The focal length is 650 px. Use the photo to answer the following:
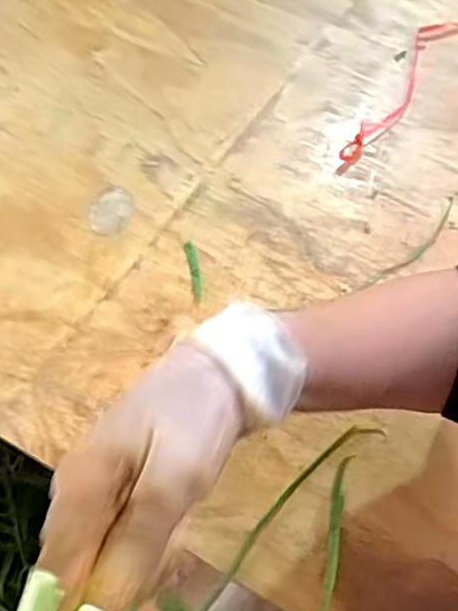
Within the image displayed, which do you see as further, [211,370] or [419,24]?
[419,24]

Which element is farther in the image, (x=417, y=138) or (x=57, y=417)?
(x=417, y=138)

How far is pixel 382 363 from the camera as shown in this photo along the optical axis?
0.995 feet

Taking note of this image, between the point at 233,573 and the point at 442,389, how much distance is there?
0.548ft

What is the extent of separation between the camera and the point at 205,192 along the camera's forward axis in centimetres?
53.3

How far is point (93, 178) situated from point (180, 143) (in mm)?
78

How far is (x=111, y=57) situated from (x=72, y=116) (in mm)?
76

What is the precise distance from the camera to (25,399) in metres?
0.436

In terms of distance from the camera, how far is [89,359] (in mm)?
453

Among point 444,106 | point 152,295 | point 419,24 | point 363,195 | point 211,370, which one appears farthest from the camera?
point 419,24

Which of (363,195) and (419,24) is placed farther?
(419,24)

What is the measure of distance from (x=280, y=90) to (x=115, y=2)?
0.189 m

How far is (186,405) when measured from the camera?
0.242 metres

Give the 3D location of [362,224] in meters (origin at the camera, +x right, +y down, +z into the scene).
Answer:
(0.106, -0.063, 0.516)

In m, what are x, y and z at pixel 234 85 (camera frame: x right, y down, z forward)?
(0.006, -0.193, 0.603)

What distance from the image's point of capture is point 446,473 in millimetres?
404

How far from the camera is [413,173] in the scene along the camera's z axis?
54.7 centimetres

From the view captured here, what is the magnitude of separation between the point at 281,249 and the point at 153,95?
19.2 cm

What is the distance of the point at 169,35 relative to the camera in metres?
0.633

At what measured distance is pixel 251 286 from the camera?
0.485 meters

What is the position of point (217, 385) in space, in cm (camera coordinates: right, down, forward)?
(-0.4, 3.1, 25.4)

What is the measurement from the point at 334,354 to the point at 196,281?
8.24 inches

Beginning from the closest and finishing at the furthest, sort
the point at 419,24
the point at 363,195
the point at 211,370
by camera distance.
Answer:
the point at 211,370
the point at 363,195
the point at 419,24
